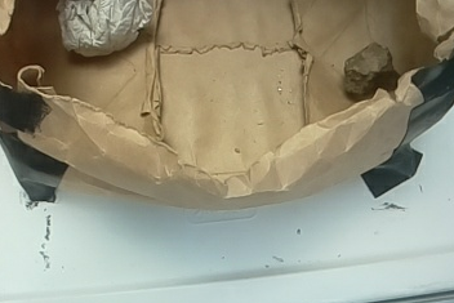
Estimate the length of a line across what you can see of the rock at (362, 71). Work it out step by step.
True size ≈ 3.3 cm
Edges: (343, 80), (392, 60)
Size in the image = √((392 - 343)² + (80 - 60)²) = 53 px
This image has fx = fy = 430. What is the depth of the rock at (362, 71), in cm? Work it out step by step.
Depth = focal length × true size / size in the image = 430 × 3.3 / 53 = 26.8 cm
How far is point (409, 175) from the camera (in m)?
0.291
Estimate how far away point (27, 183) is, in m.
0.287
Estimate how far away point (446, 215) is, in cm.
28.9
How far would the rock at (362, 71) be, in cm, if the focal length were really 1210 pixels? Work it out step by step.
Depth = focal length × true size / size in the image = 1210 × 3.3 / 53 = 75.3 cm
